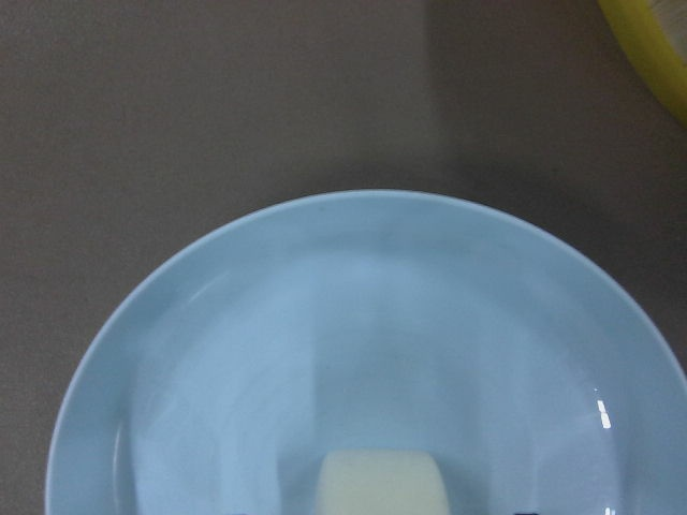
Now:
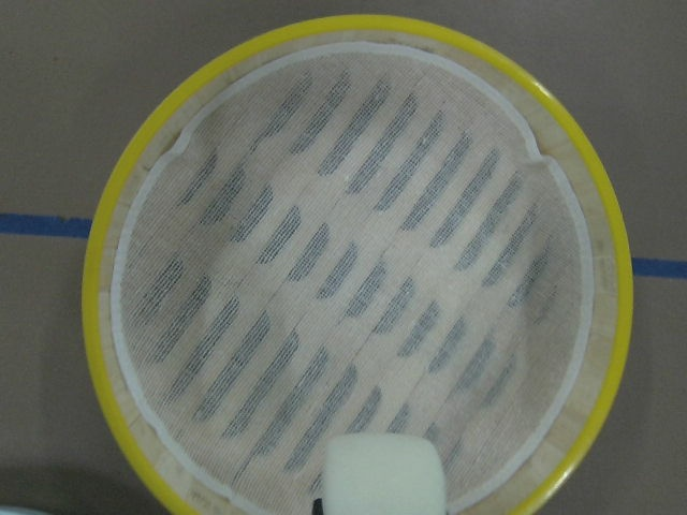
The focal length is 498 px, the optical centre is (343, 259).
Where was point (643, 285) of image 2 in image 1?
out of view
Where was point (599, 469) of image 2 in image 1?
out of view
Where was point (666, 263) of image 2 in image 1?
out of view
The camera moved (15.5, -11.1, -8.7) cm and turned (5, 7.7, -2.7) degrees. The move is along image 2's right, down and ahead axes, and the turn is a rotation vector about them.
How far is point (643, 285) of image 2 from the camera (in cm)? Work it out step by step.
Same point in image 1: out of view, so can't triangulate
Depth by eye ≈ 27.6 cm
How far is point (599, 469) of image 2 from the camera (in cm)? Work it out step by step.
Same point in image 1: out of view, so can't triangulate
Depth by eye ≈ 27.4 cm
